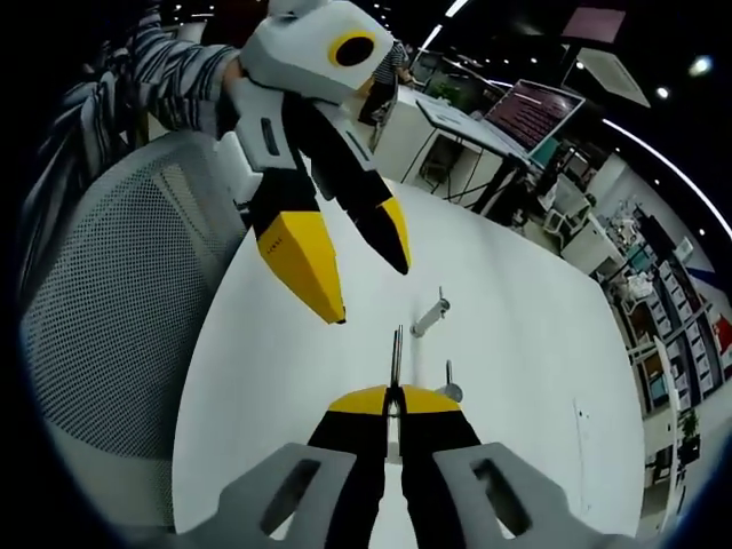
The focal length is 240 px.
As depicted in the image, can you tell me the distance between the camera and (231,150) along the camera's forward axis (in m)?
0.074

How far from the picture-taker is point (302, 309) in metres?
0.248

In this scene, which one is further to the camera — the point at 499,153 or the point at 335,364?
the point at 499,153

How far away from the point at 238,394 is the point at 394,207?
0.201 meters

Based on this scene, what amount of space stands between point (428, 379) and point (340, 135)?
24.4 cm

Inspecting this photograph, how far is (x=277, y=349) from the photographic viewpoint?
21.1cm

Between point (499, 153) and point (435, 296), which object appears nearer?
point (435, 296)

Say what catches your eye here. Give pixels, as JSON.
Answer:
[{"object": "mesh chair", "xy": [104, 297]}, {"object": "thin cotter pin", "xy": [397, 353]}]

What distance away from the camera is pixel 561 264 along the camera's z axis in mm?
612

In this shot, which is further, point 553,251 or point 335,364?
point 553,251

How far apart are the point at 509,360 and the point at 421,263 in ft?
0.650

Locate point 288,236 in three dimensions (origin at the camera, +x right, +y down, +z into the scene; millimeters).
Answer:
(-34, -16, 83)

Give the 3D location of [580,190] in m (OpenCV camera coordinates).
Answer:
(2.056, -0.925, 1.738)

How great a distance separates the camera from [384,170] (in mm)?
1925

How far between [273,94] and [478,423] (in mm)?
344

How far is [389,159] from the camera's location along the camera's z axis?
1.843 m

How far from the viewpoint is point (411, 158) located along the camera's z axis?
5.887ft

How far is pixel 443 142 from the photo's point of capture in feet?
6.952
